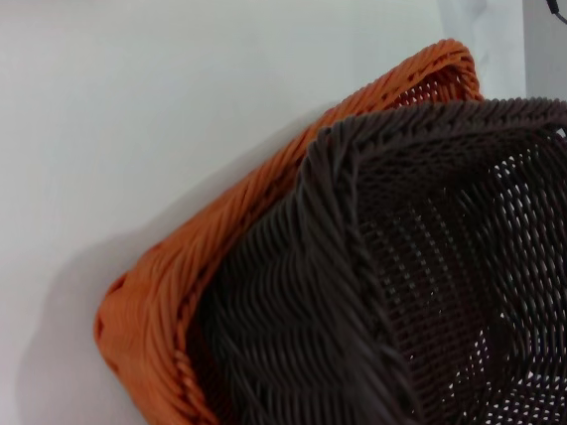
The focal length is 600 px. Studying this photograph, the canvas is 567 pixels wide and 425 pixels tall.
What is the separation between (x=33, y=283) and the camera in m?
0.267

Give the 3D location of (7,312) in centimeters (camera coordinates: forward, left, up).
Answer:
(26.0, 11.6, -4.2)

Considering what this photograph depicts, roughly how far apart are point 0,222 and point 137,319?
0.249 ft

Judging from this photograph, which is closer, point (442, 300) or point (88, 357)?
point (88, 357)

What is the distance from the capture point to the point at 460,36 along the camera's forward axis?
1.828 ft

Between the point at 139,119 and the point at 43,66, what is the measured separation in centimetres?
5.2

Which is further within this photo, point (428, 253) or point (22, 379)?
point (428, 253)

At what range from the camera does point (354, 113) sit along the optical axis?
0.303 meters

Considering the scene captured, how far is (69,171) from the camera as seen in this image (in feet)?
0.909

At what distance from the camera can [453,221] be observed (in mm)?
441

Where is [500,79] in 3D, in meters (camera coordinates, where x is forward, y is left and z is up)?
(0.631, -0.228, 0.139)

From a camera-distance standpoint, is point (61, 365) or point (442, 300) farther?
point (442, 300)

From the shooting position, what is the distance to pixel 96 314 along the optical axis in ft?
0.926

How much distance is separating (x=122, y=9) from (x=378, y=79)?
138mm

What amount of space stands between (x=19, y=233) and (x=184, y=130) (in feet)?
0.331

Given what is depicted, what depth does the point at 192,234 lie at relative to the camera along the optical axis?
0.812 ft

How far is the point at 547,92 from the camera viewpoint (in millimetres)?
723
